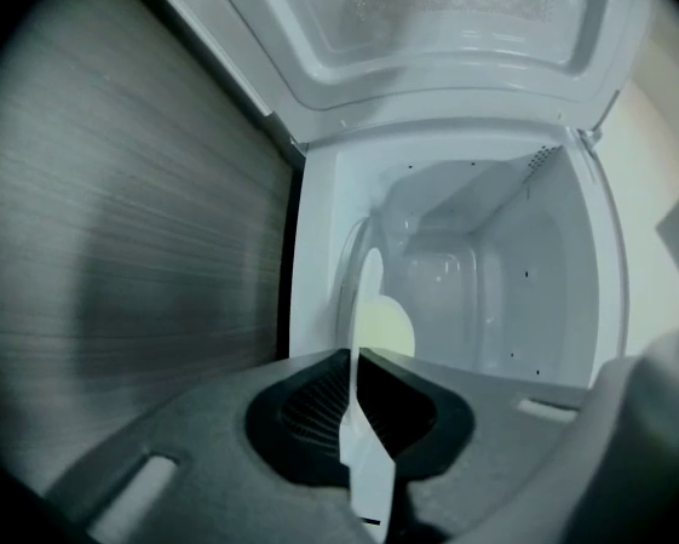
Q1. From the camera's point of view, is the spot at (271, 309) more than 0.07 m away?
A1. yes

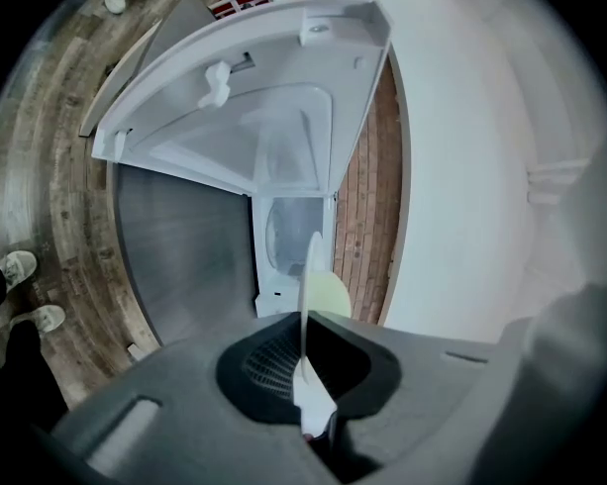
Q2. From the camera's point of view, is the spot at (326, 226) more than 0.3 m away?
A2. yes

